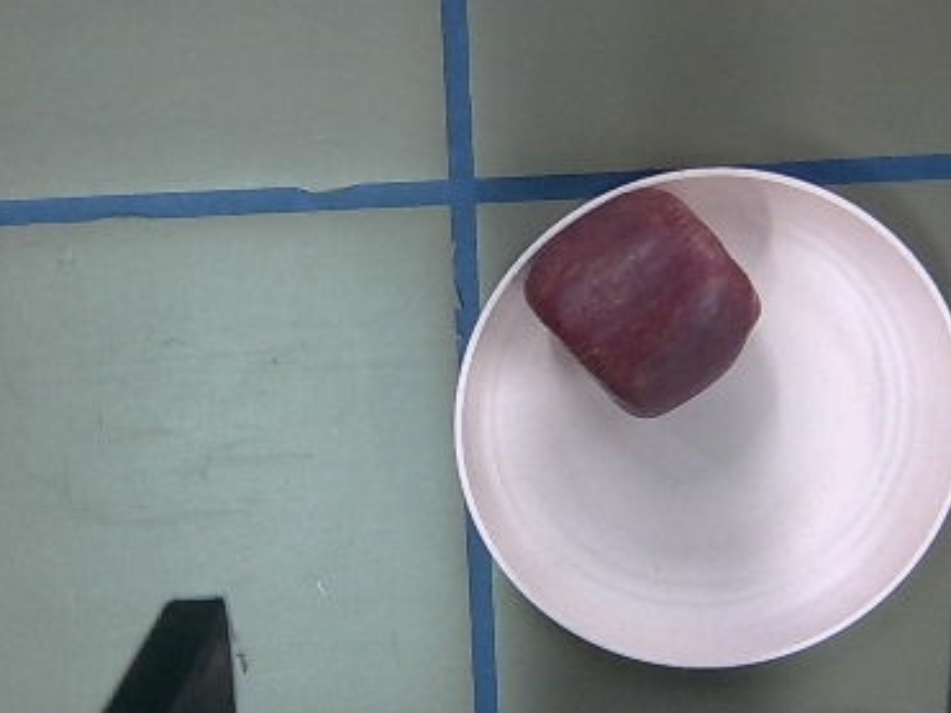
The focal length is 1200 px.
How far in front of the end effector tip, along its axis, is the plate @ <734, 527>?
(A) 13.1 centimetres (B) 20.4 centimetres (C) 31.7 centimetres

(C)

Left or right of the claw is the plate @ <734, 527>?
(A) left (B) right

(B)

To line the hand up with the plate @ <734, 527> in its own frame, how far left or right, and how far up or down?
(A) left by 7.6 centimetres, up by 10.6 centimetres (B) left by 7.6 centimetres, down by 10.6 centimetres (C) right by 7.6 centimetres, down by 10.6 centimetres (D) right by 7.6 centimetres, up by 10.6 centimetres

(C)

